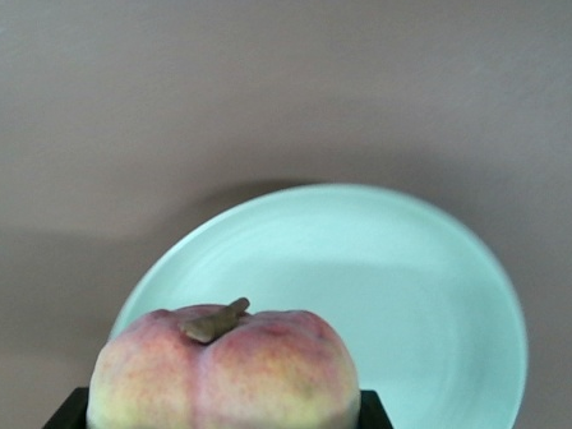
please estimate depth for the surface at (519, 276)
Roughly is fine.
Along the camera's viewing axis, the surface at (519, 276) is 292mm out.

So how far away from us is the green plate at (413, 303) in this picture? Roughly is fine.
In this image, the depth of the green plate at (413, 303) is roughly 279mm.

Is the separation between the peach at (225, 416) and the camera under 200mm? Yes or no?
Yes

What distance separates the surface at (208, 93) from the camera? Roughly is fine.
The distance between the camera and the surface at (208, 93) comes out to 246mm.

Less than 300mm from the camera: is that where the surface at (213, 245) is? Yes or no?
Yes

The surface at (548, 425) closer than the surface at (14, 173)? Yes or no?
No

How much distance lies between the peach at (225, 416) and the green plate at (413, 303), point to point? Roughly is fine.
The peach at (225, 416) and the green plate at (413, 303) are 192mm apart.

what is distance of the surface at (510, 190) to the camera
Roughly is fine.
Seen from the camera, the surface at (510, 190) lies at a depth of 280mm.

